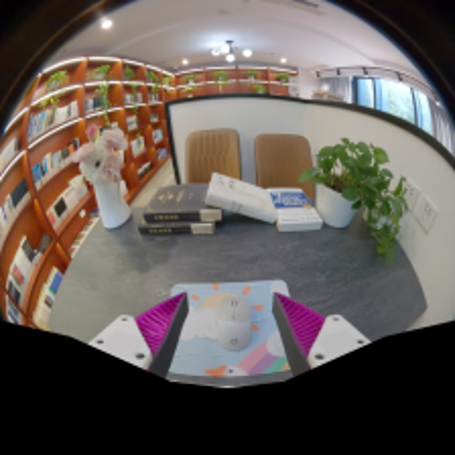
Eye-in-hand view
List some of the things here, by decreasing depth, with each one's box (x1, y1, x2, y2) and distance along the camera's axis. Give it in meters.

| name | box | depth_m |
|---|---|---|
| green potted plant | [252, 83, 268, 93] | 3.335 |
| green potted plant | [183, 73, 197, 83] | 3.170 |
| brown leather chair | [185, 130, 242, 183] | 1.252 |
| brown leather chair | [254, 134, 315, 199] | 1.017 |
| white flower vase | [93, 183, 130, 230] | 0.532 |
| white book | [268, 189, 323, 232] | 0.524 |
| black hardcover book | [144, 183, 221, 223] | 0.520 |
| black hardcover book | [138, 221, 215, 236] | 0.500 |
| white book | [205, 173, 276, 223] | 0.493 |
| white flower vase | [315, 185, 355, 228] | 0.458 |
| white computer mouse | [215, 297, 252, 349] | 0.274 |
| blue mouse pad | [169, 280, 290, 378] | 0.255 |

